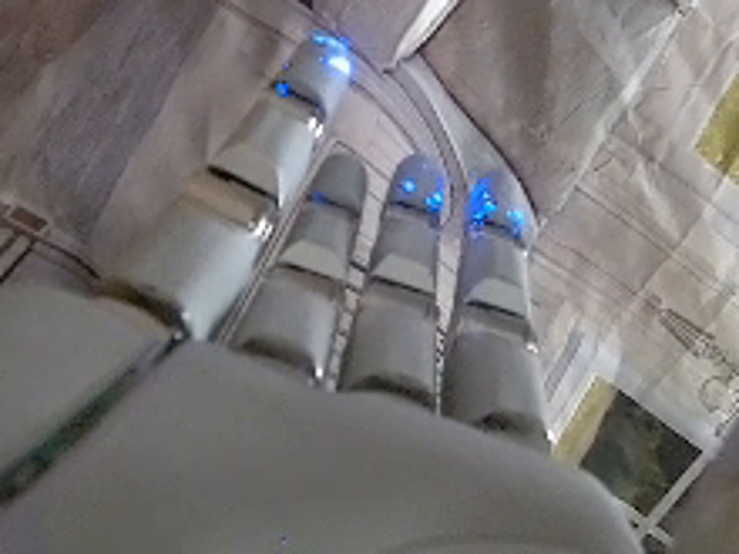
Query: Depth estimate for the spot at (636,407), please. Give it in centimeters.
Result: 64.7 cm
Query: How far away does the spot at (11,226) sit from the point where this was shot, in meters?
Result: 0.499 m
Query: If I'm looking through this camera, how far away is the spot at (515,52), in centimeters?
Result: 57.7 cm
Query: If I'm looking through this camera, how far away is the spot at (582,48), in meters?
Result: 0.569 m
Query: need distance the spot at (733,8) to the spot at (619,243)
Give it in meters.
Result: 0.200 m
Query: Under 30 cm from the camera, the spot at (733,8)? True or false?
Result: False
